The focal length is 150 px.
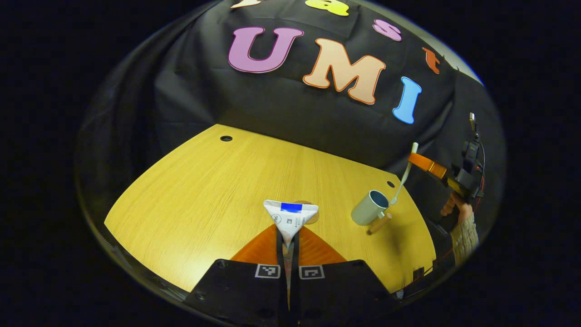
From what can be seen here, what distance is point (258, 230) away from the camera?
29.8cm

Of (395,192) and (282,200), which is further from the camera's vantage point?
(395,192)

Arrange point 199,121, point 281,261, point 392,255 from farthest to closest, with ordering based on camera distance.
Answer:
point 199,121 → point 392,255 → point 281,261

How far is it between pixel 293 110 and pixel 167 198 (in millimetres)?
603

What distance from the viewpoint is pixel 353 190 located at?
0.527 m

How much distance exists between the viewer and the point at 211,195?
338mm

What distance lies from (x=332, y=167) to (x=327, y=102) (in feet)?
1.083

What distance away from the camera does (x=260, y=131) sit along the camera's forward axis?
2.236ft

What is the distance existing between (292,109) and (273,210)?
572mm

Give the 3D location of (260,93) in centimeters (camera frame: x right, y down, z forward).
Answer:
(-12.9, -36.8, 54.9)

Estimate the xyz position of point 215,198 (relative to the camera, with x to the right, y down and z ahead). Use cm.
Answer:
(-19.5, 8.9, 33.5)

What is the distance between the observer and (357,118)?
1.934 ft

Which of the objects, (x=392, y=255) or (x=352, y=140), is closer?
(x=392, y=255)

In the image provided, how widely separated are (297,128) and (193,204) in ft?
1.816

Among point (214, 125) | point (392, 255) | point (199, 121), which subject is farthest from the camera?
point (214, 125)

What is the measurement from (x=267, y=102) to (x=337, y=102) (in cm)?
31.2

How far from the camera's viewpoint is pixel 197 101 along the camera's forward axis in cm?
52.7

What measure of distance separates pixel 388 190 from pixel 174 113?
3.813 ft

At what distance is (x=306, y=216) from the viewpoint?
133 millimetres

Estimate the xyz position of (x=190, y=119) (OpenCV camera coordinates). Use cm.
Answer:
(-50.0, -27.9, 56.6)

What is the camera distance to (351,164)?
715mm

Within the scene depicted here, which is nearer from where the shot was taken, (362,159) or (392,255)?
(392,255)

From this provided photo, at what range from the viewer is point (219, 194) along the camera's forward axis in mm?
351
